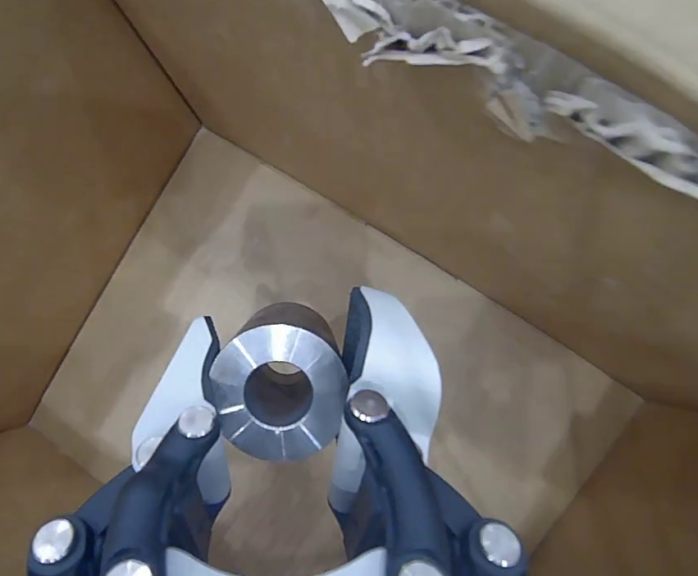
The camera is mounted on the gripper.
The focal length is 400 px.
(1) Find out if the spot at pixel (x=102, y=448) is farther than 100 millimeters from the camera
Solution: Yes
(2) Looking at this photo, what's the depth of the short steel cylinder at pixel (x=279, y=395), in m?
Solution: 0.101 meters
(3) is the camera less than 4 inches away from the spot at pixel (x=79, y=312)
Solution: No
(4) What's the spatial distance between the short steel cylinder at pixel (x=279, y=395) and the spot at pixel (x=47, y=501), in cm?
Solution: 18.3 centimeters
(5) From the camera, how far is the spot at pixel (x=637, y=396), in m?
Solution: 0.214 meters
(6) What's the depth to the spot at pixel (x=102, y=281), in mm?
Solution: 218 millimeters
